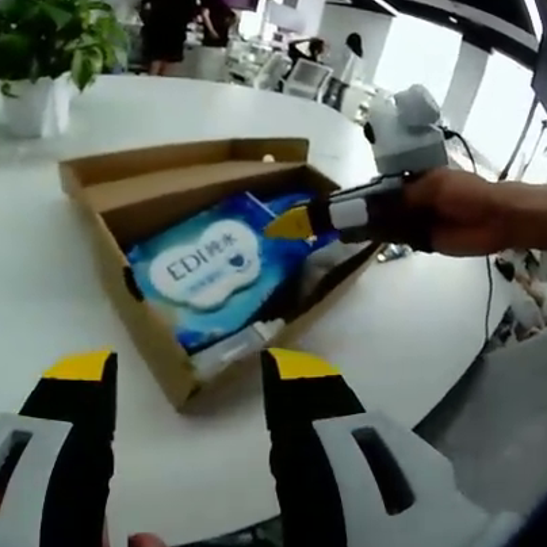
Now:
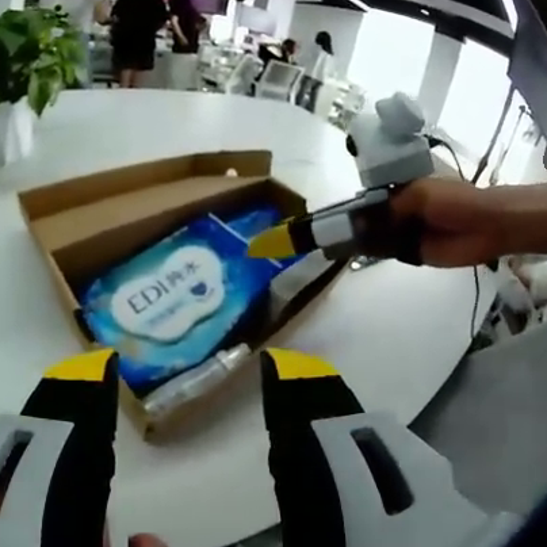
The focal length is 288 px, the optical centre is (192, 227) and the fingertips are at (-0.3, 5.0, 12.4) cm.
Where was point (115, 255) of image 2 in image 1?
[156, 224]
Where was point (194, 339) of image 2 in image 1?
[231, 308]
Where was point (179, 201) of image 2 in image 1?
[219, 178]
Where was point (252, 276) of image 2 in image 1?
[285, 253]
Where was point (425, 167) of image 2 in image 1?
[440, 158]
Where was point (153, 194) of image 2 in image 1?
[194, 171]
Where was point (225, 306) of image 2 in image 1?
[261, 278]
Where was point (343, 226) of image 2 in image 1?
[359, 211]
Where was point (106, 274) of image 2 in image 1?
[145, 241]
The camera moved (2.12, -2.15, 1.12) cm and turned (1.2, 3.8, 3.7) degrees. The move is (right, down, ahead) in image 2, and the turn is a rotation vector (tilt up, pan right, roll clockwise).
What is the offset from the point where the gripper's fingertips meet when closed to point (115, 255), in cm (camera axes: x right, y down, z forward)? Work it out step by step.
Match in image 1: (156, 224)
Lens distortion: too large to triangulate
Depth by eye ≈ 25.7 cm
Right of the camera = (x − centre x) × depth / focal length = (115 − 192) × 25.7 / 288 = -6.9 cm
Down from the camera = (y − centre y) × depth / focal length = (255 − 227) × 25.7 / 288 = 2.5 cm
From the fingertips = (right, down, depth) − fingertips = (-6.9, 2.5, 25.7) − (-0.3, 5.0, 12.4) = (-6.6, -2.5, 13.3) cm
Between the fingers? no
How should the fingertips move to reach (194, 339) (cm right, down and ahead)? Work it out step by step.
Match in image 1: (231, 308)
Lens distortion: too large to triangulate
Depth by eye ≈ 22.8 cm
Right of the camera ≈ 0.2 cm
Down from the camera ≈ 9.3 cm
From the fingertips = (right, down, depth) − fingertips = (0.2, 9.3, 22.8) − (-0.3, 5.0, 12.4) = (0.5, 4.3, 10.4) cm
Between the fingers? no
